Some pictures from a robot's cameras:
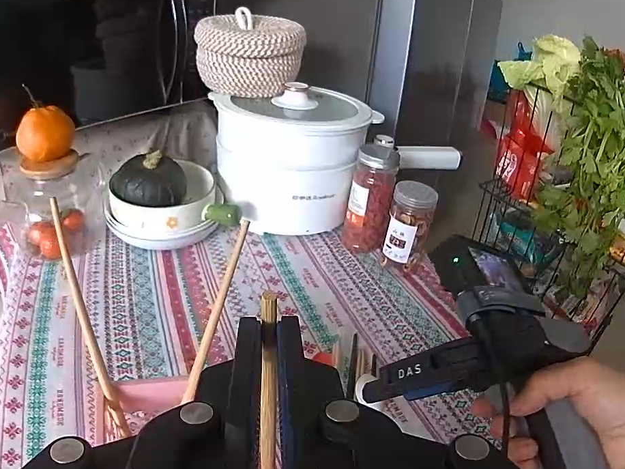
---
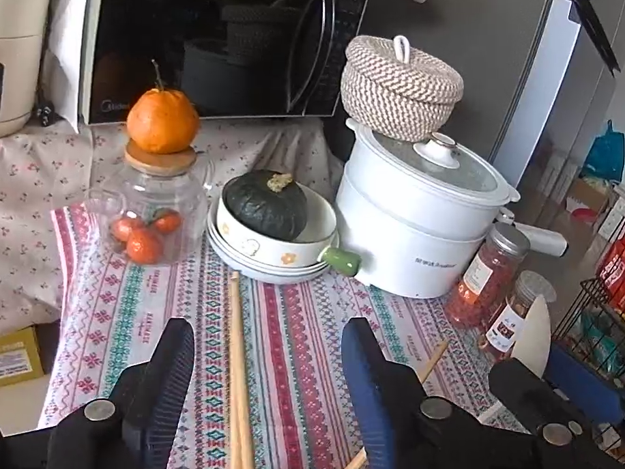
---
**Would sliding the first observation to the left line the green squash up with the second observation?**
No.

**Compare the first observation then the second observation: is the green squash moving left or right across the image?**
Right.

